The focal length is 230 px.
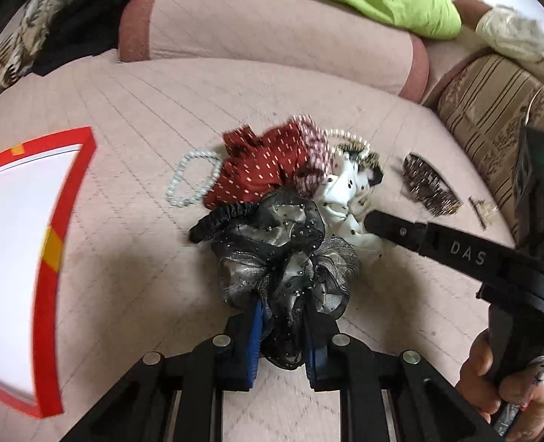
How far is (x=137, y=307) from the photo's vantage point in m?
0.13

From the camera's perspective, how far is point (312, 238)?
0.13 m

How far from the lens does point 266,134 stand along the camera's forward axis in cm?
17.9

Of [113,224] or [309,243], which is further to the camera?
[113,224]

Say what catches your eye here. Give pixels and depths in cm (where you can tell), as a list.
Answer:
- striped cushion (490, 109)
- red dotted scrunchie (260, 169): 15.7 cm
- pale bead bracelet (192, 179)
- red-rimmed box (46, 285)
- pink bolster (283, 33)

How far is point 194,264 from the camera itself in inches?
6.30

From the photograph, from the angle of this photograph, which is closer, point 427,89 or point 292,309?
point 292,309

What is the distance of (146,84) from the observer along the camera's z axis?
0.28m

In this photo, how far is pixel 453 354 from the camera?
0.496ft

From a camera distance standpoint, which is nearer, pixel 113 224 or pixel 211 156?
pixel 113 224

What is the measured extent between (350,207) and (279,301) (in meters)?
0.10

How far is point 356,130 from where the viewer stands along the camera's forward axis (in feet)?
0.99

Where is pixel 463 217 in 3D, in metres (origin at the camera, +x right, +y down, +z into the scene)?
(0.295, -0.011, 0.268)

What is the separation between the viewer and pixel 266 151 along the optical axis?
0.17m

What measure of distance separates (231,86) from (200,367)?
34.6 centimetres

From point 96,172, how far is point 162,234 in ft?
0.36

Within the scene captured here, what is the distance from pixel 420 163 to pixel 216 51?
437mm

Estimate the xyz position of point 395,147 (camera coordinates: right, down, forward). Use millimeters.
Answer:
(187, -116, 306)
